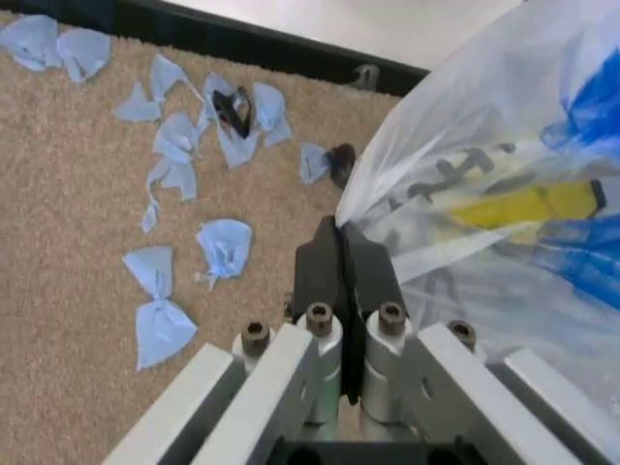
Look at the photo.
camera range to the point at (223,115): 0.420 meters
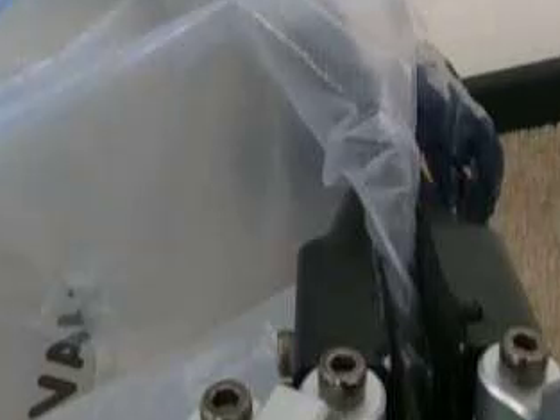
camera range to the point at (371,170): 0.118 meters
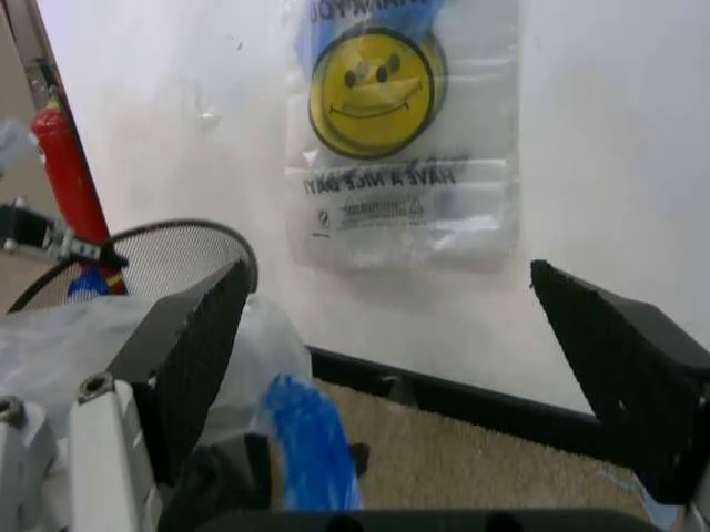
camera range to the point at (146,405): 0.074 meters
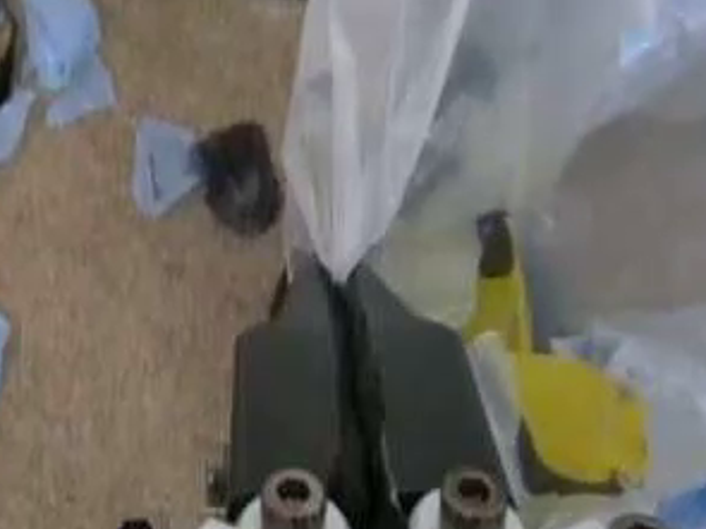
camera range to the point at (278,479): 0.092 meters
